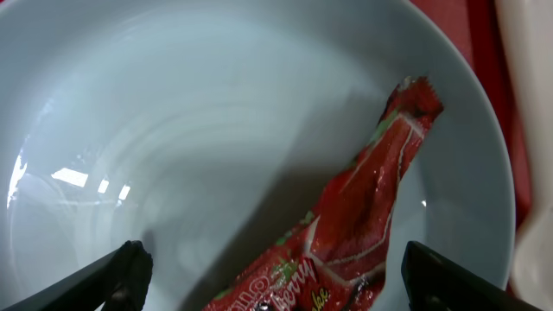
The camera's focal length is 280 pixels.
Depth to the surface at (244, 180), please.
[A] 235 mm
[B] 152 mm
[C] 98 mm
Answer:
C
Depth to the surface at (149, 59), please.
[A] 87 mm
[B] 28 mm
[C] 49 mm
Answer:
A
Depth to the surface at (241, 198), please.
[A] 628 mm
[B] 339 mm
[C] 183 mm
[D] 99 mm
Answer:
D
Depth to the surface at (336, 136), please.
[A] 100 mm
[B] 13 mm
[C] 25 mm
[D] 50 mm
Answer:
A
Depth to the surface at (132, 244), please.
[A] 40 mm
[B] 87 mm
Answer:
B
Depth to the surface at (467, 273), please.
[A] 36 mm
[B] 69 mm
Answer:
B
